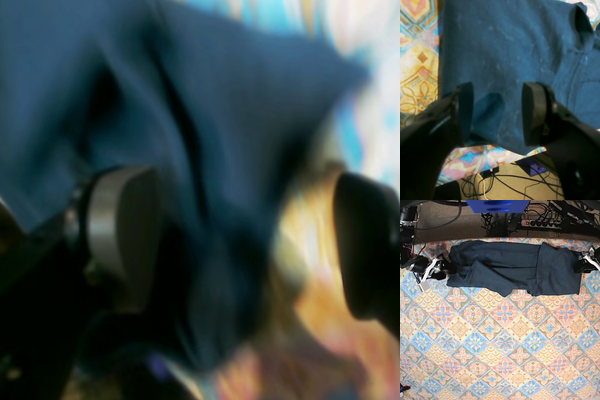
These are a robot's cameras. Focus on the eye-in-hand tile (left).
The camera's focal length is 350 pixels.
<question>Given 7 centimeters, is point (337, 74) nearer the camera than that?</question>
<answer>No</answer>
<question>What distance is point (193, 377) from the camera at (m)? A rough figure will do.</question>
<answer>Estimated at 0.17 meters.</answer>
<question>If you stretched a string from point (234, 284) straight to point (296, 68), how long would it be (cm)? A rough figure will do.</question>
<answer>Around 10 centimeters, point to point.</answer>
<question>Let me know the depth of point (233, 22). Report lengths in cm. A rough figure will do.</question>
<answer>That's 16 centimeters.</answer>
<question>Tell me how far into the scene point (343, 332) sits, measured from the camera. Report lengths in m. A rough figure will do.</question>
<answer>0.13 meters.</answer>
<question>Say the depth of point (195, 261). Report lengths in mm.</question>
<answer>Looks like 161 millimeters.</answer>
